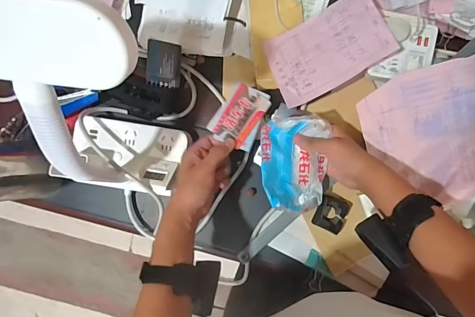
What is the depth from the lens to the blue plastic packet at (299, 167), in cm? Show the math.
Opposite edges: (287, 109), (287, 210)
Physical size across the line of sight: about 13.8 cm
Size in the image = 210 - 109 = 101 px
Focal length: about 350 px
Distance = focal length * physical size / size in the image = 350 * 13.8 / 101 = 47.8 cm
